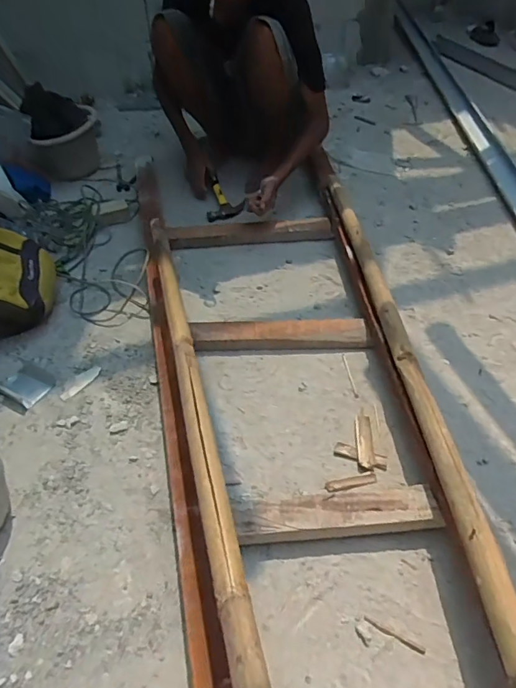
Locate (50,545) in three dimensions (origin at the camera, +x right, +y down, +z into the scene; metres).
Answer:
(-0.341, 0.330, 0.765)

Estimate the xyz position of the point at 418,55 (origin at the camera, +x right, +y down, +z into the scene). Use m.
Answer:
(0.792, -1.429, 2.311)

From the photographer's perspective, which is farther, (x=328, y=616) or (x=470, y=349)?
(x=470, y=349)

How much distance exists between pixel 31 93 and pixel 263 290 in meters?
0.910

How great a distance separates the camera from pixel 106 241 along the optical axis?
4.330ft

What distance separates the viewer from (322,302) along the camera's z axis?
1.143 m

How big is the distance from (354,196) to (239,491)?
39.04 inches

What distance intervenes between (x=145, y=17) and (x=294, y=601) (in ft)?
6.443

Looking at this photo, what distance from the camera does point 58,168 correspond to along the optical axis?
1478 millimetres

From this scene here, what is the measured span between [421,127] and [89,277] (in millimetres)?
1410

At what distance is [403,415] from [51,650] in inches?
26.31

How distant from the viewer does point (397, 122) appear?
6.134 ft

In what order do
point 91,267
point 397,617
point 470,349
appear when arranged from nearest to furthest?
point 397,617, point 470,349, point 91,267

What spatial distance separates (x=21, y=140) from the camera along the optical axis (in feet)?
4.489

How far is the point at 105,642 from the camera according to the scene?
2.204ft

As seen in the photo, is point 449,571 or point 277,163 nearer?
point 449,571

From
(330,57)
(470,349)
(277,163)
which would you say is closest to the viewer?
(470,349)

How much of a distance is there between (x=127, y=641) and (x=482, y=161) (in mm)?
1710

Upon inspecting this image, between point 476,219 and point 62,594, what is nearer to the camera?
point 62,594

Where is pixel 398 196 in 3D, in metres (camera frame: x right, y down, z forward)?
(0.440, -0.463, 1.465)

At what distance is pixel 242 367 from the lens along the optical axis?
3.313ft

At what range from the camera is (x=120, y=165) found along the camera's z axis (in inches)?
63.56

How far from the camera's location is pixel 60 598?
0.711 meters
